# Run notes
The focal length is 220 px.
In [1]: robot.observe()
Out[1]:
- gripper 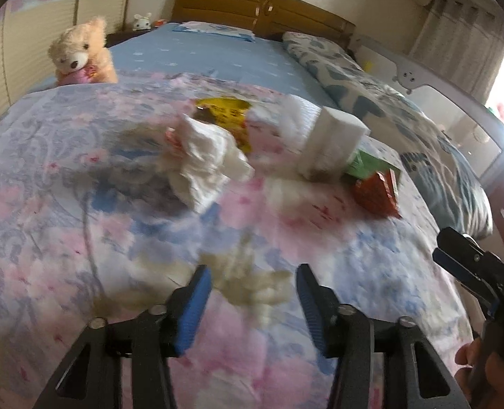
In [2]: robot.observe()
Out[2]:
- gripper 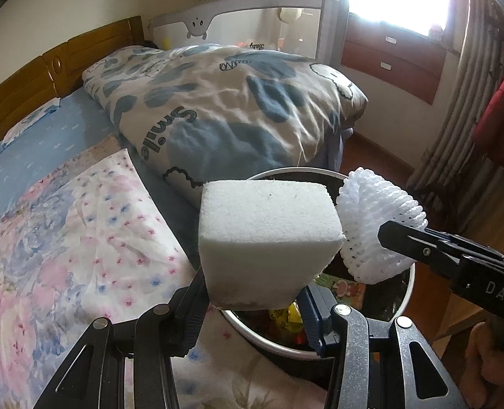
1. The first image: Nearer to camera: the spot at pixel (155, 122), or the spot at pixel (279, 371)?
The spot at pixel (279, 371)
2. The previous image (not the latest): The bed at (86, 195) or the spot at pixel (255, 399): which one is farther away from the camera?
The bed at (86, 195)
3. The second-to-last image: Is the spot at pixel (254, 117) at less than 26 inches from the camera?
Yes
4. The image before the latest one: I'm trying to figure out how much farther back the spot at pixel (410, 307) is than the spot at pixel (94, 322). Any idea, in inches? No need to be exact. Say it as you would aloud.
Four inches
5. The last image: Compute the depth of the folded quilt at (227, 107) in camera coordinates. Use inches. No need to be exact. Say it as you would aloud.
Fifteen inches
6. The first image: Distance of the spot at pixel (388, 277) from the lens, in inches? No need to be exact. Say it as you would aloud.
Seven inches
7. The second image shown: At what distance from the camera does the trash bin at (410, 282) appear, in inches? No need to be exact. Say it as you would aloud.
Six inches
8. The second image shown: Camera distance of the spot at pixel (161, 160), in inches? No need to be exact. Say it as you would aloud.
Fourteen inches
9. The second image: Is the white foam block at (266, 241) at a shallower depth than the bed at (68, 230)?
Yes
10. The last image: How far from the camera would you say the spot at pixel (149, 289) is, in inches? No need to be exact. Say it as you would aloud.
Seven inches
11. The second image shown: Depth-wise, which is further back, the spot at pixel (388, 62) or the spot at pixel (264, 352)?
The spot at pixel (388, 62)
